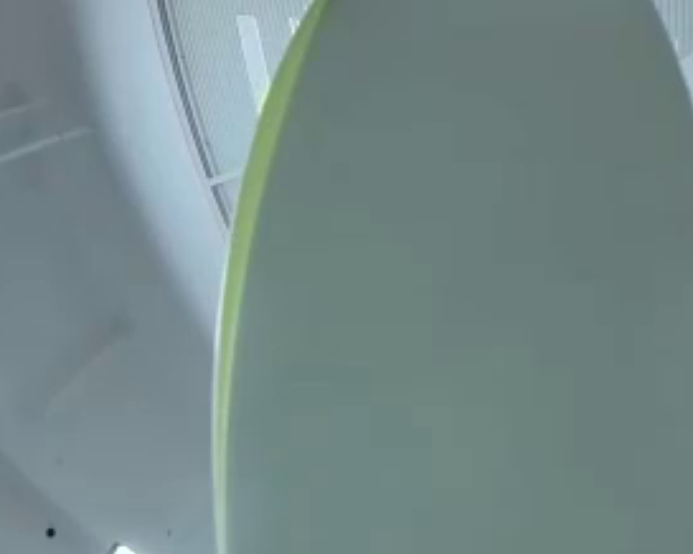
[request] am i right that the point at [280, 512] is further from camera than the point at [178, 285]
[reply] Nope
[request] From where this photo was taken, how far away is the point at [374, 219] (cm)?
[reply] It's 8.4 cm away.
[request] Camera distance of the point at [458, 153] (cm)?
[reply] I'd estimate 8.3 cm.
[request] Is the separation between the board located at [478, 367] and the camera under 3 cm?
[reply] Nope
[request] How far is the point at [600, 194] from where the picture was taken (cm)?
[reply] Close to 7.0 cm.
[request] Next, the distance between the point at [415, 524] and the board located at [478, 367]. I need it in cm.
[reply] It's about 3.3 cm.
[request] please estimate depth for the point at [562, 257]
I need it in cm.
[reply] Around 6.8 cm.
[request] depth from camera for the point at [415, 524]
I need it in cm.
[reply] 6.1 cm from the camera.
